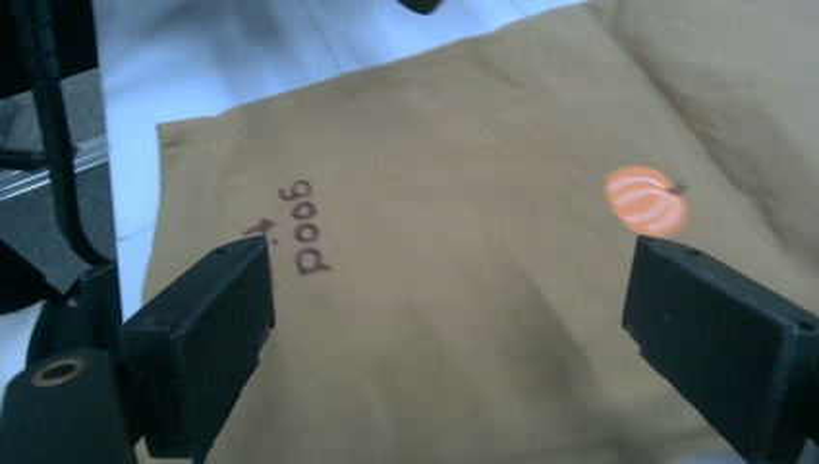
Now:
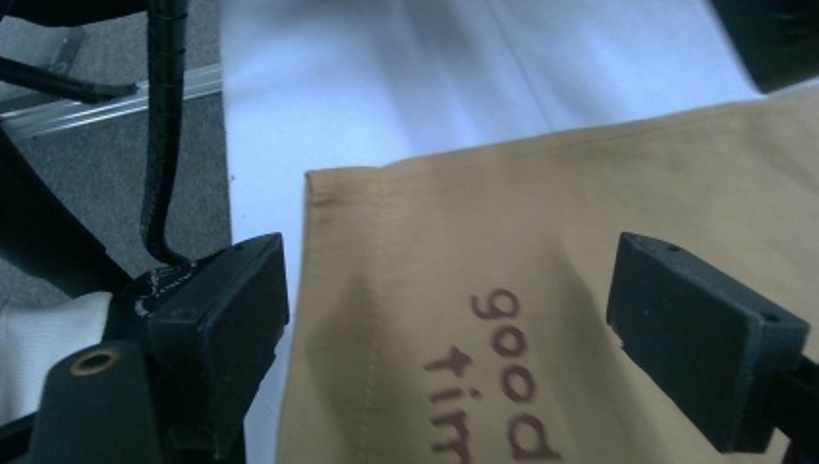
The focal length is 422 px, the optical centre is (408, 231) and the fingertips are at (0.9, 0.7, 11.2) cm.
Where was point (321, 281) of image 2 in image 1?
[172, 195]
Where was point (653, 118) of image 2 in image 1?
[408, 56]
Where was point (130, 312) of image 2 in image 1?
[63, 308]
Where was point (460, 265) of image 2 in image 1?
[271, 170]
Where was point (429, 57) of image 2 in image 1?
[250, 40]
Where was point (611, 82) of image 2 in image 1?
[382, 38]
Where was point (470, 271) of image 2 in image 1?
[277, 173]
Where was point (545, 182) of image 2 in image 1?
[330, 109]
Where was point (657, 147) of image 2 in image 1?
[409, 75]
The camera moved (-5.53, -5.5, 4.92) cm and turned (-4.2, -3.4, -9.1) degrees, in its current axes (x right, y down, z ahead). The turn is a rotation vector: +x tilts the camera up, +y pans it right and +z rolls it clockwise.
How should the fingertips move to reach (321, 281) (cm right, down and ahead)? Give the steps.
In image 1: (172, 195)
Lens distortion: small
With the camera's turn undone = (172, 195) rotated by (4.2, 3.4, 9.1) degrees = (212, 131)
Shift in y = 131 - 281 = -150 px
Pixels from centre = 131 - 231 = -100 px
Depth = (focal length × move down - pixels from centre × move ahead) / shift = (422 × (-5.5) - (-100) × 4.92) / (-150) = (-2321 - (-492)) / (-150) = -1829 / (-150) = 12.2 cm
Right of the camera = (x - centre x) × depth / focal length = (321 - 408) × 12.2 / 422 = -2.5 cm
Down from the camera = (y - centre y) × depth / focal length = (281 - 231) × 12.2 / 422 = 1.4 cm
From the fingertips = (right, down, depth) - fingertips = (-2.5, 1.4, 12.2) - (0.9, 0.7, 11.2) = (-3.4, 0.7, 1.0) cm
Between the fingers? maybe
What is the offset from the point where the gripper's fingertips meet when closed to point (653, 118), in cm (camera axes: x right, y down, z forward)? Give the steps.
In image 1: (408, 56)
Lens distortion: small
With the camera's turn undone = (408, 56) rotated by (4.2, 3.4, 9.1) degrees = (465, 22)
Shift in x = 465 - 653 = -188 px
Pixels from centre = 465 - 408 = 57 px
Depth = (focal length × move right - pixels from centre × move ahead) / shift = (422 × (-5.53) - 57 × 4.92) / (-188) = (-2333.66 - 280.44) / (-188) = -2614.1 / (-188) = 13.9 cm
Right of the camera = (x - centre x) × depth / focal length = (653 - 408) × 13.9 / 422 = 8.1 cm
Down from the camera = (y - centre y) × depth / focal length = (118 - 231) × 13.9 / 422 = -3.7 cm
From the fingertips = (right, down, depth) - fingertips = (8.1, -3.7, 13.9) - (0.9, 0.7, 11.2) = (7.2, -4.4, 2.7) cm
Between the fingers? no
